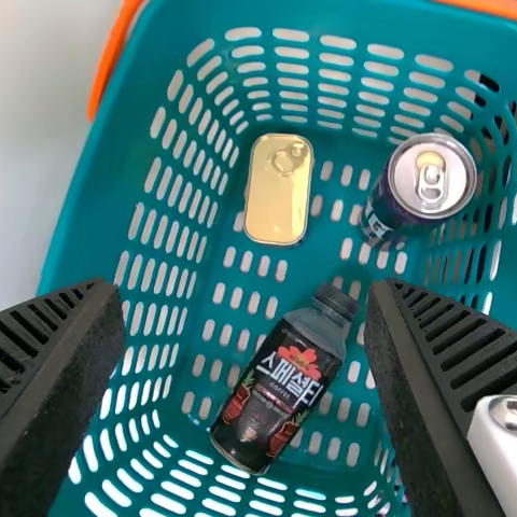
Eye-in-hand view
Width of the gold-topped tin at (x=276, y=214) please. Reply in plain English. Side to side, the width of the gold-topped tin at (x=276, y=214) is about 0.055 metres.
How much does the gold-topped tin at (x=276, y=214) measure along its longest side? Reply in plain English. The real-world length of the gold-topped tin at (x=276, y=214) comes to approximately 0.100 metres.
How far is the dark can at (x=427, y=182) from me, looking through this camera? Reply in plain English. The dark can at (x=427, y=182) is at a depth of 0.260 metres.
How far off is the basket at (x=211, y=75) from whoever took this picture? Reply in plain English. The image puts the basket at (x=211, y=75) at a depth of 0.321 metres.
